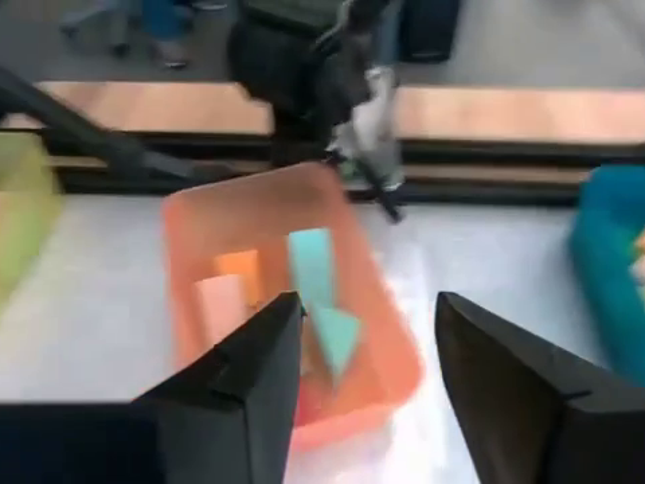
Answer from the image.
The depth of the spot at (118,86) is 477 mm.
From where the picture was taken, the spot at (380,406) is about 230 mm away.
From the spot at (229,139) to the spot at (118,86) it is 182 mm.
